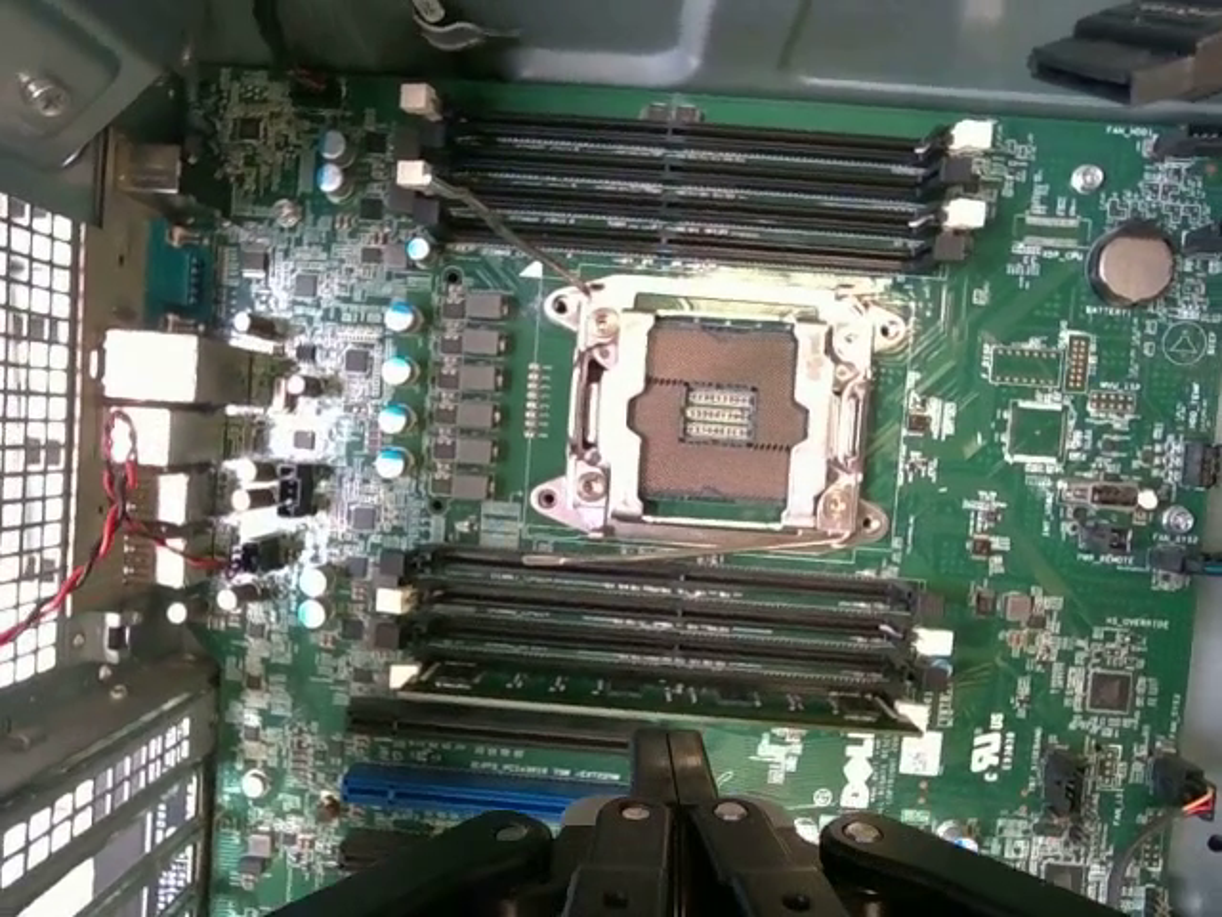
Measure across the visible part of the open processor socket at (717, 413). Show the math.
Real span ≈ 8.4 cm
Edges: (570, 403), (865, 425)
Span in the image = √((865 - 570)² + (425 - 403)²) = 296 px
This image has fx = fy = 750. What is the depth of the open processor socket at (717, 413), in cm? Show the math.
Depth = focal length × real span / span in the image = 750 × 8.4 / 296 = 21.3 cm
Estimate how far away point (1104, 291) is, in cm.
21.1
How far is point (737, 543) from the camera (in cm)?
21.9
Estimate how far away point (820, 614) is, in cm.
21.7
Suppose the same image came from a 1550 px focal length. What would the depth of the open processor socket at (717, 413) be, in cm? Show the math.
Depth = focal length × real span / span in the image = 1550 × 8.4 / 296 = 44.0 cm
